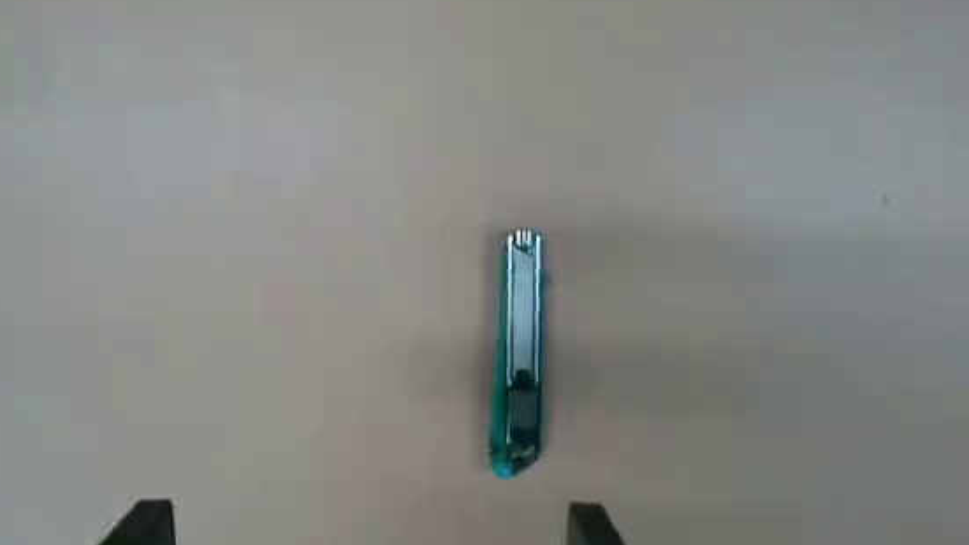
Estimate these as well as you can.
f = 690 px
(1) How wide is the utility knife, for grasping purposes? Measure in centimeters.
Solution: About 3.1cm across.
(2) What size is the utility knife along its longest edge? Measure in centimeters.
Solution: It measures roughly 16.9cm.
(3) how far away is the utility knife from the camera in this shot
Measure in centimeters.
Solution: 45.7cm.
